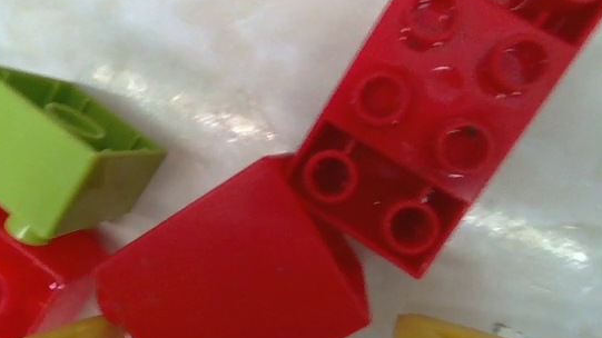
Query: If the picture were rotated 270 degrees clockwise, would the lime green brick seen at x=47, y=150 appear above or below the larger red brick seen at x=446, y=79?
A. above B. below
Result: B
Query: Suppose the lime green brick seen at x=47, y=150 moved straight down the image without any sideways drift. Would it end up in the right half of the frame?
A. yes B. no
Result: B
